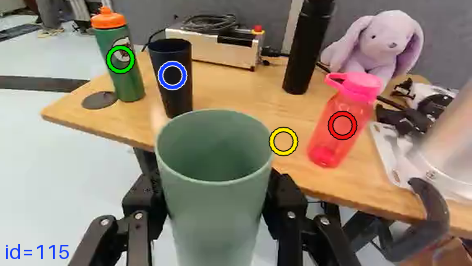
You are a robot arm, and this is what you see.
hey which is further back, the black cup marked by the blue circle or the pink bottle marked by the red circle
the black cup
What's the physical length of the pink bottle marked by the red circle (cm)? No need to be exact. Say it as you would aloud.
seventeen centimetres
